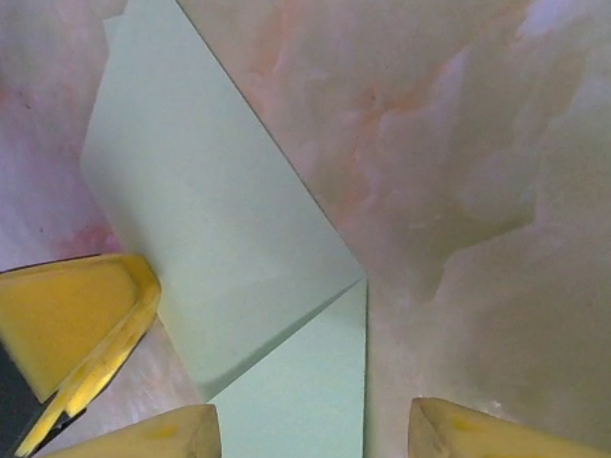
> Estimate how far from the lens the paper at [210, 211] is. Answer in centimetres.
15 cm
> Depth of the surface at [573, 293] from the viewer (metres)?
0.08 m
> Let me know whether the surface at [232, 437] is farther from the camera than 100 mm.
yep
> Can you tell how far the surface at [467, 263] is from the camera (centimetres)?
9 cm
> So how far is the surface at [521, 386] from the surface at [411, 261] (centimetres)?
3 cm
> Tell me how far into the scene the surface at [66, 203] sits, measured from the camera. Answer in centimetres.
23 cm
